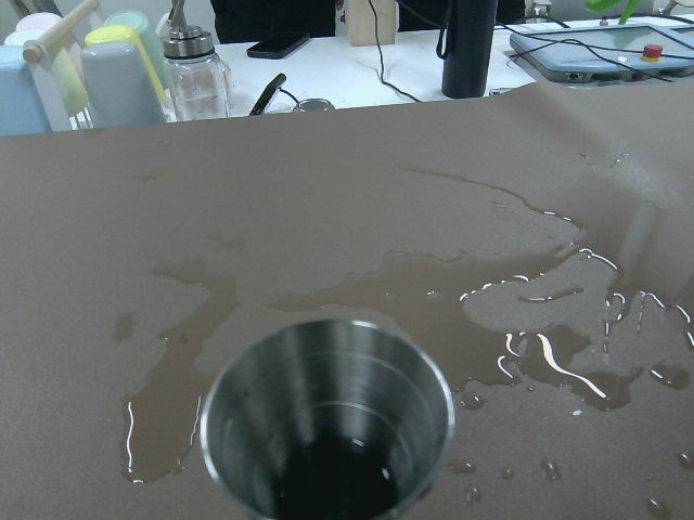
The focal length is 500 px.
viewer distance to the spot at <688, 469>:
8 in
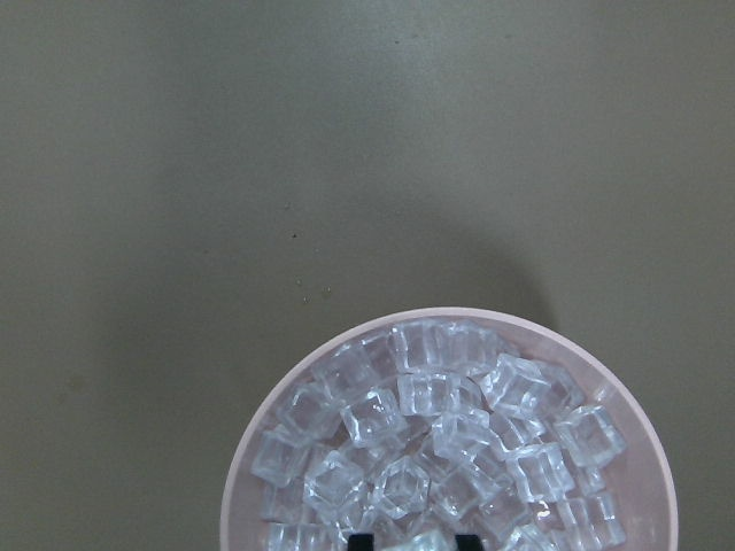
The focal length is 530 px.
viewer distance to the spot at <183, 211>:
13 in
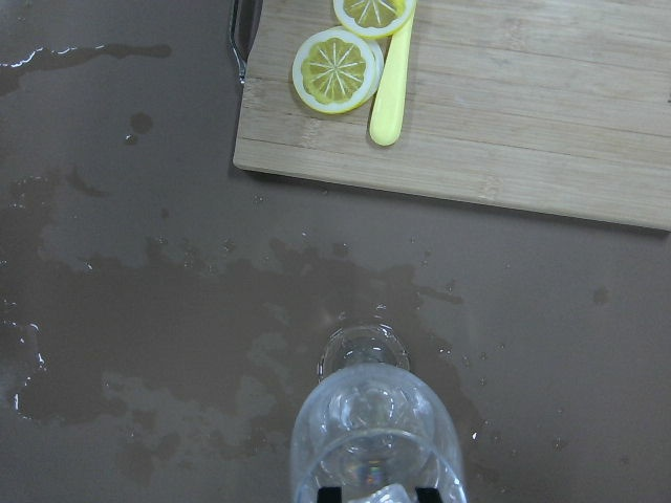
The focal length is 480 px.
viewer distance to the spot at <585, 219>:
14 in
